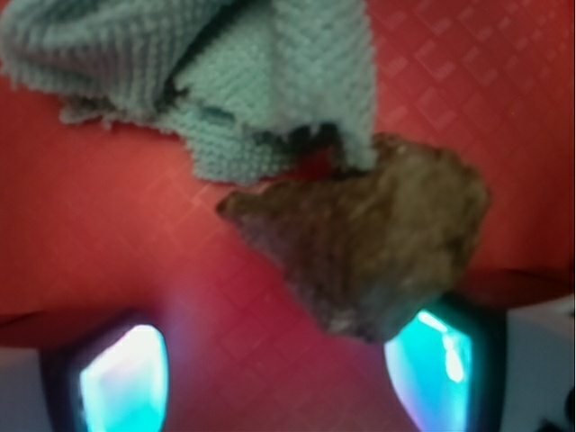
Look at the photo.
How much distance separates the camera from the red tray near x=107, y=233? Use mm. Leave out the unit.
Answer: 65
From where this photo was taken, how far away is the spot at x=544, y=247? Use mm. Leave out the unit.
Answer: 68
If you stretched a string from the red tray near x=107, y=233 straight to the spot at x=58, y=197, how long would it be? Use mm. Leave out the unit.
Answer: 14
